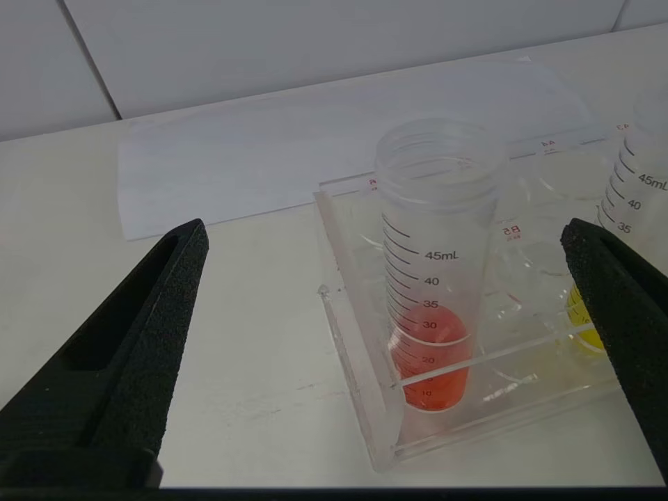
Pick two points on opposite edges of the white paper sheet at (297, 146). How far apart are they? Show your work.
Physical span: about 30.8 cm
Edges: (118, 184), (569, 90)
Apparent span = sqrt((569 - 118)^2 + (184 - 90)^2) = 461 px
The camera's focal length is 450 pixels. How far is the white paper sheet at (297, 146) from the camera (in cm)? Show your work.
Depth = focal length * physical span / apparent span = 450 * 30.8 / 461 = 30.1 cm
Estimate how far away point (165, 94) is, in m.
0.309
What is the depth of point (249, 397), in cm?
19.4
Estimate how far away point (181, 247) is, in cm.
10.3
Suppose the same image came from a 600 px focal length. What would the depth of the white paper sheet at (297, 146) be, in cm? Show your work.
Depth = focal length * physical span / apparent span = 600 * 30.8 / 461 = 40.1 cm
